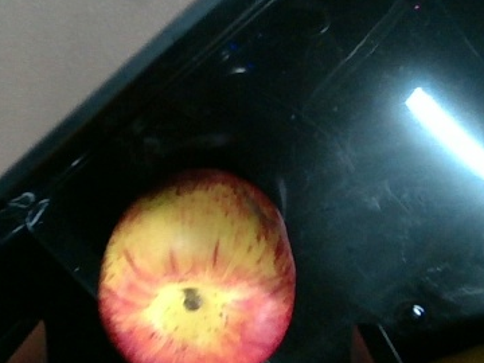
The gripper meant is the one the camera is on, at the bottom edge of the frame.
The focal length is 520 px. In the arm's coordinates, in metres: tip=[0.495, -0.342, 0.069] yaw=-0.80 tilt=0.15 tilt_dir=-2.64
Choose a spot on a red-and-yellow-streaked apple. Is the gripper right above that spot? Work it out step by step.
Red-and-yellow-streaked apple: at (198, 277)
Spot straight below the gripper: (200, 347)
Offset right in the image ≈ 0.000 m
Offset up in the image ≈ 0.026 m
Image right, in the arm's axes = (cos(yaw), sin(yaw)) = (cos(-0.80), sin(-0.80)) = (0.697, -0.717)
Image up, in the arm's axes = (-sin(yaw), cos(yaw)) = (0.717, 0.697)
Move = offset right × image right + offset up × image up = 0.000 × (0.697, -0.717) + 0.026 × (0.717, 0.697) = (0.019, 0.018) m
Target = tip + move = (0.495, -0.342) + (0.019, 0.018) = (0.514, -0.324) m
Distance to move = √(0.019² + 0.018²) = 0.026 m
Lined up (within 0.02 m)? 0.026 ≥ 0.02, so no
